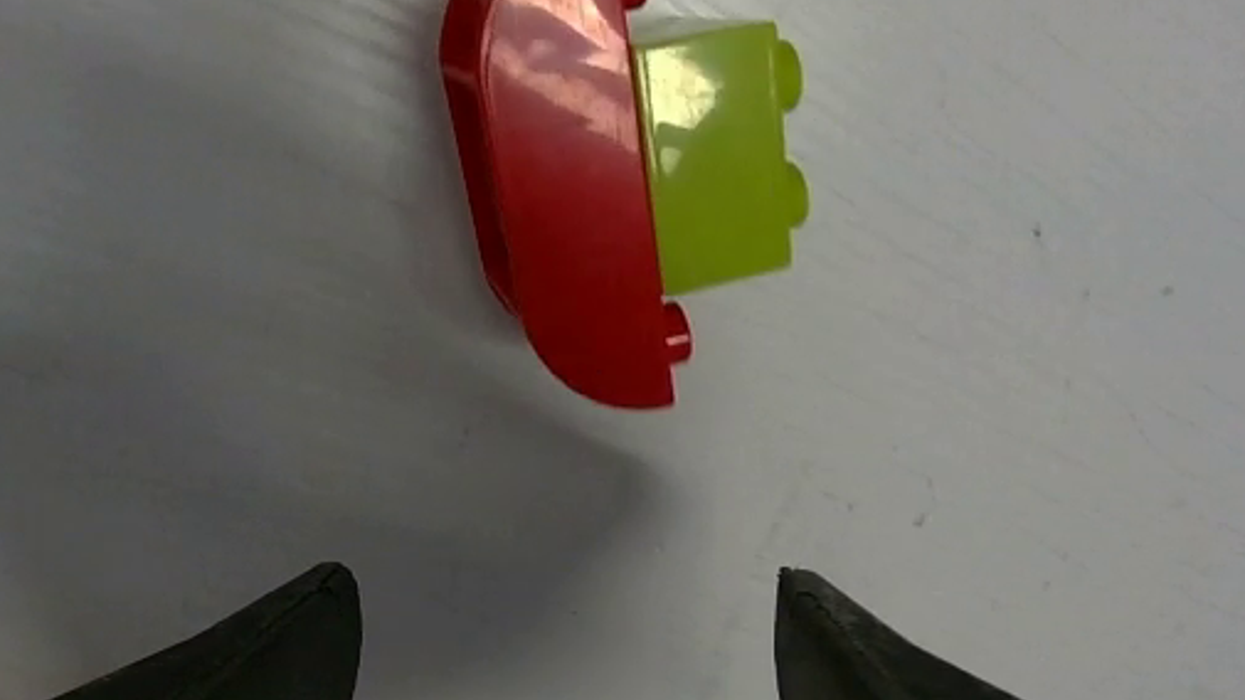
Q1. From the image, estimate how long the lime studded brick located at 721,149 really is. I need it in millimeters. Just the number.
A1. 33

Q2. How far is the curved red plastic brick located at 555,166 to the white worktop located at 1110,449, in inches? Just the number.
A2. 6.0

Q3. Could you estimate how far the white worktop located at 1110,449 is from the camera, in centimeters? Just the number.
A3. 20.9

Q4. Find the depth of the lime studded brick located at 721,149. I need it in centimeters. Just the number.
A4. 12.4

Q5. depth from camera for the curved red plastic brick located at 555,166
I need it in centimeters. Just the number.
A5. 11.7

